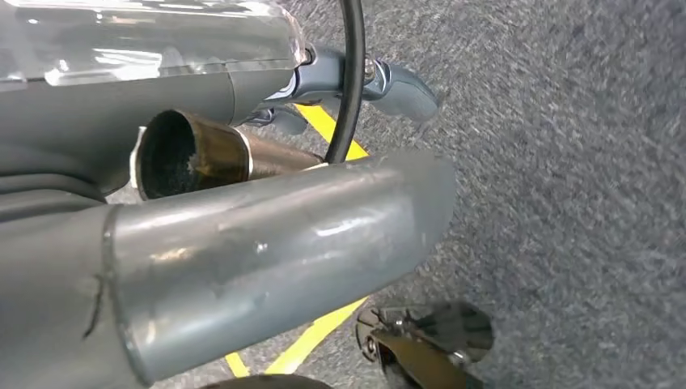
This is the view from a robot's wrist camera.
Distance of point [653, 137] relative to point [556, 123] (inches)?
Answer:
5.2 inches
how far away is point [435, 301] from point [658, 36]
[inches]
Answer:
22.0 inches
Camera-wise, point [653, 137] or point [463, 66], which is closer?
Answer:
point [653, 137]
